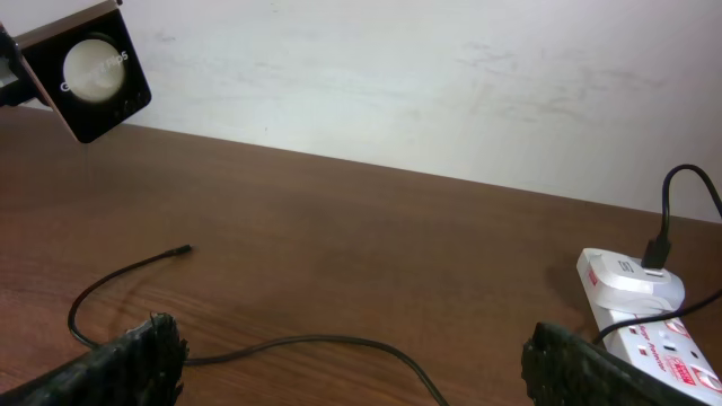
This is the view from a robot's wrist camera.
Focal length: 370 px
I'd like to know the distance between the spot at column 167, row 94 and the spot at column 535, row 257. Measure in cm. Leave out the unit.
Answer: 68.8
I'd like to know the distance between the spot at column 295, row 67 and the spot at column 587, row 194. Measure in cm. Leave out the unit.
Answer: 51.3
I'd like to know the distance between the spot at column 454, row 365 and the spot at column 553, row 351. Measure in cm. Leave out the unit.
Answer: 23.4
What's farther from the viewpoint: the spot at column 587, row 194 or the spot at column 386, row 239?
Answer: spot at column 587, row 194
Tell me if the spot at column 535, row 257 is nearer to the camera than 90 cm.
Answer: Yes.
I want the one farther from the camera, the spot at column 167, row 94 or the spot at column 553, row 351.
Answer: spot at column 167, row 94
